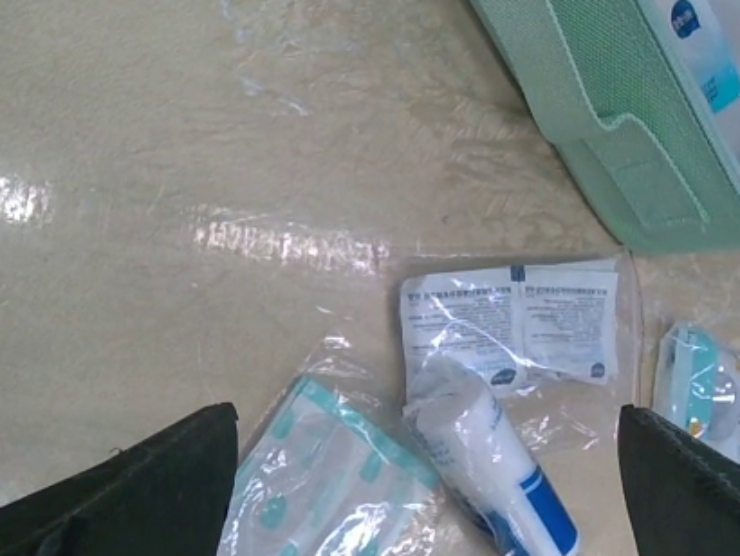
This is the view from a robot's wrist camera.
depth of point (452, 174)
That's 28.1 cm.
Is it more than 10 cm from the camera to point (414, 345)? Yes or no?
Yes
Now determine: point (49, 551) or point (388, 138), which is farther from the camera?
Farther: point (388, 138)
